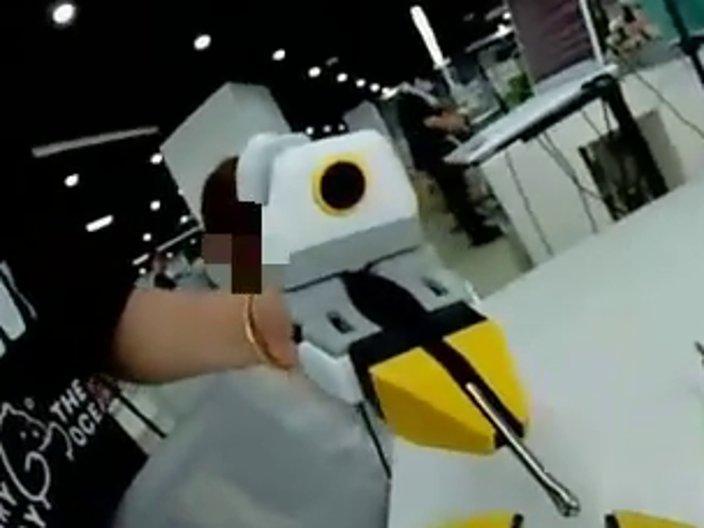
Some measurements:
camera-to-point (x=503, y=325) distance: 0.5 m
viewer distance to point (x=651, y=392): 0.3 m
measured depth of point (x=540, y=232): 2.0 m
